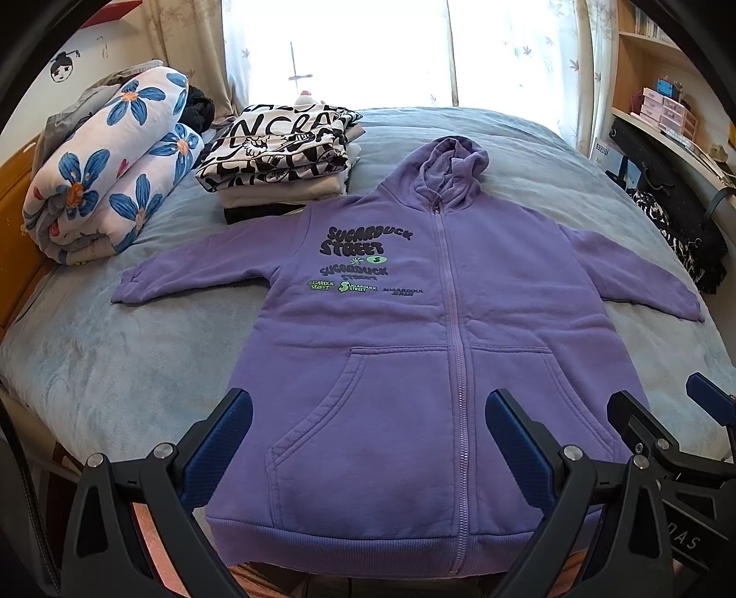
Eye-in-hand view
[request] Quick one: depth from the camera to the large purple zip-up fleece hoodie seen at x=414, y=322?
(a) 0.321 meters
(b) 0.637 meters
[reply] (a)
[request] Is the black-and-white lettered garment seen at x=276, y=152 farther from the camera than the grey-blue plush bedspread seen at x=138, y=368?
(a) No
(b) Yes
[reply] (b)
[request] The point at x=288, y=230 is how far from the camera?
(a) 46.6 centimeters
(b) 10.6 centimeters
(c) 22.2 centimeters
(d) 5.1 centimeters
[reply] (a)
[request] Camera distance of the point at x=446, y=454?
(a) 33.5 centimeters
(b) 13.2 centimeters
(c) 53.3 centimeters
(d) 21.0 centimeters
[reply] (d)
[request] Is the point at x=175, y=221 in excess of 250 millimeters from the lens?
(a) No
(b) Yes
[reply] (b)
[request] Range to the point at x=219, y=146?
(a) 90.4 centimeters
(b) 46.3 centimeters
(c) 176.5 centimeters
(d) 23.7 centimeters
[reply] (b)
